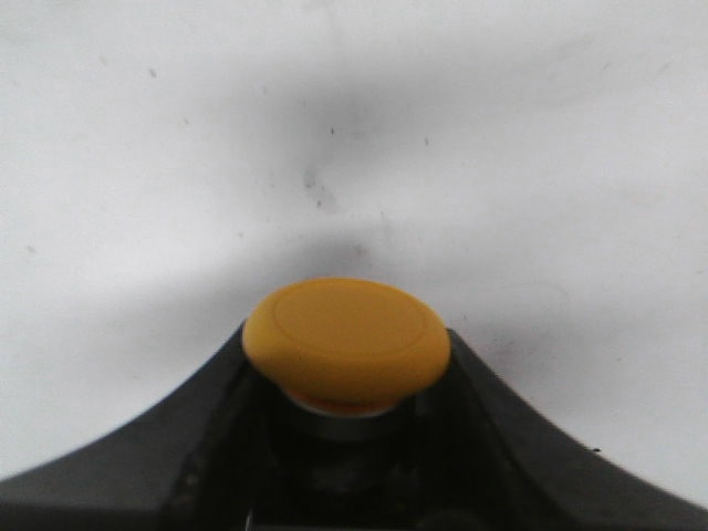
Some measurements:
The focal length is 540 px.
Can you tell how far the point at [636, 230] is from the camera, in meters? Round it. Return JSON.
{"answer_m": 0.18}
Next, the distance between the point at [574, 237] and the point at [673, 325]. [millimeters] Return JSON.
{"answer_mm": 47}
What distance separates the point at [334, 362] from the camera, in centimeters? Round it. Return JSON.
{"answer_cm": 9}
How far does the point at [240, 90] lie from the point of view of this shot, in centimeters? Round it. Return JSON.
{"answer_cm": 16}
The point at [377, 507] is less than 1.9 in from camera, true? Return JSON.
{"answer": false}
